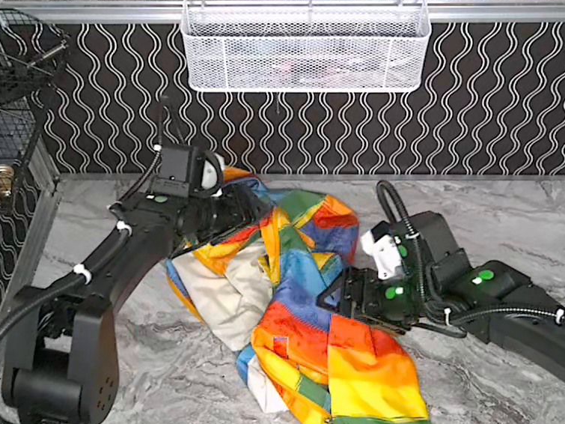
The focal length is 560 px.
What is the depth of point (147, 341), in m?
0.976
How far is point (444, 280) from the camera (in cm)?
63.9
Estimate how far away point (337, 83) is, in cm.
92.3
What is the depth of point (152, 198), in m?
0.710
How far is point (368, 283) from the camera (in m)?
0.725
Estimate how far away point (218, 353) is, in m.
0.963
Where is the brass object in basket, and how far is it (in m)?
(4, 172), 0.820 m
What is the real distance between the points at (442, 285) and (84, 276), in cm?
38.8
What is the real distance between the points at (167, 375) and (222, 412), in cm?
11.5
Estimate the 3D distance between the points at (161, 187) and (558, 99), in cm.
82.0
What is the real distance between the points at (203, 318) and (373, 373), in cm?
31.0
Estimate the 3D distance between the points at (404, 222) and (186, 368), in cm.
49.6
